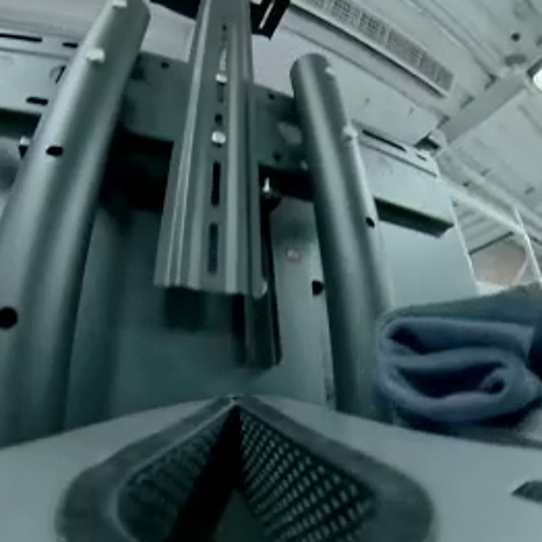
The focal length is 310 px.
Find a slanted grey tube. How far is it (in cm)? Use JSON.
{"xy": [358, 292], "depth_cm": 20.1}
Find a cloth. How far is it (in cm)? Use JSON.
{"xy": [472, 358], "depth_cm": 9.0}
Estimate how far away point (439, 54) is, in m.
1.535
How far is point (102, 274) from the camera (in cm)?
23.4
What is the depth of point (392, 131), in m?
1.739
